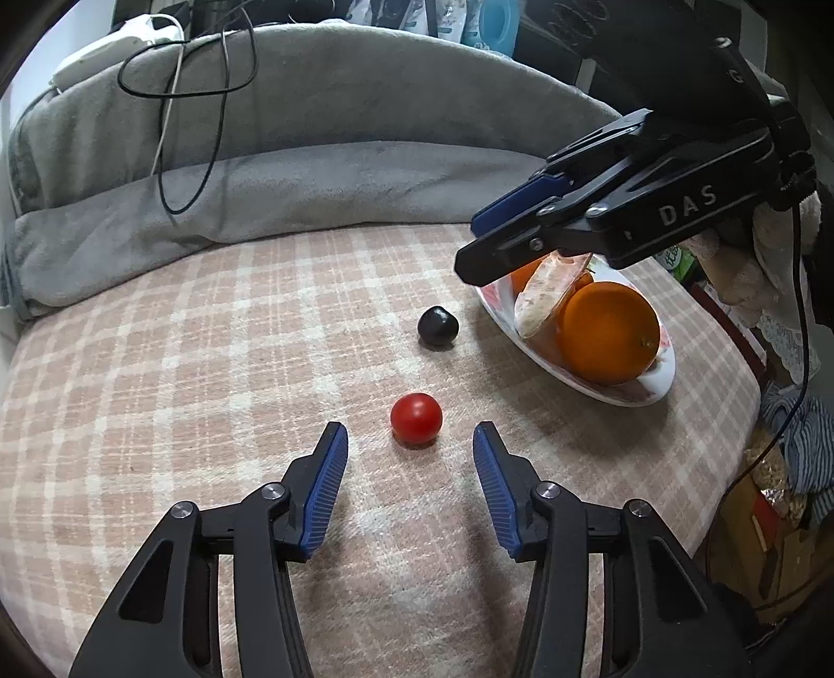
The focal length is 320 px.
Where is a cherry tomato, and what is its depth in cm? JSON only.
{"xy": [415, 415], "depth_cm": 14.4}
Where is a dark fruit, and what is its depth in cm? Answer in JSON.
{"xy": [438, 328], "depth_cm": 19.0}
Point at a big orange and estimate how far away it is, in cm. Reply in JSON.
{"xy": [609, 328], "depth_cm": 14.7}
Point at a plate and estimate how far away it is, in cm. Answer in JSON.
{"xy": [652, 385], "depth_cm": 17.0}
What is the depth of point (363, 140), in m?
0.271
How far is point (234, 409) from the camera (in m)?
0.148
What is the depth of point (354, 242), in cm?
26.5
